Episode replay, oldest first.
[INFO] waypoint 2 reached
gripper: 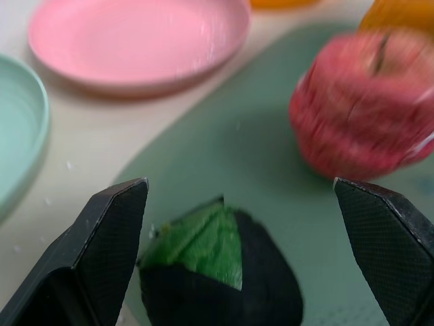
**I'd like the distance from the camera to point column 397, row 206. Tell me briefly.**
Approximately 0.069m.

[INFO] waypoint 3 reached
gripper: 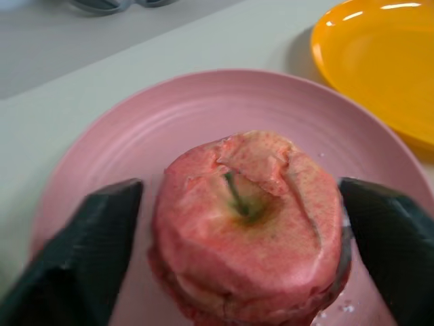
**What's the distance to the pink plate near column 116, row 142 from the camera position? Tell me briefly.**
Estimated at 0.175m.

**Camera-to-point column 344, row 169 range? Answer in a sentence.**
The camera is 0.157m from point column 344, row 169.

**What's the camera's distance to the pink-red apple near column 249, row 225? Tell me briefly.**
Estimated at 0.073m.

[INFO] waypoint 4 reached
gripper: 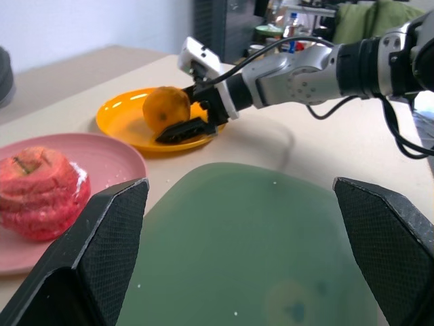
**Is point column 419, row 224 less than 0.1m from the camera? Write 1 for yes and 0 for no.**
1

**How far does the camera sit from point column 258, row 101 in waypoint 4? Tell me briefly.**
Roughly 0.355m from the viewpoint.

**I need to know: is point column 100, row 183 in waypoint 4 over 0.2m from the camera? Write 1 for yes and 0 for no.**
1

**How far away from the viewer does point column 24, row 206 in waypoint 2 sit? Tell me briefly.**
0.158m.

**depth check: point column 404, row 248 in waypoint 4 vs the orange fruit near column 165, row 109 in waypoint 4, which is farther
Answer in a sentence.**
I think the orange fruit near column 165, row 109 in waypoint 4.

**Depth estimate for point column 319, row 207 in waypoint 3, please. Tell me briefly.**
0.073m or so.

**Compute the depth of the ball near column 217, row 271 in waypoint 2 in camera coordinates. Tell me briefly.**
Looks like 0.083m.

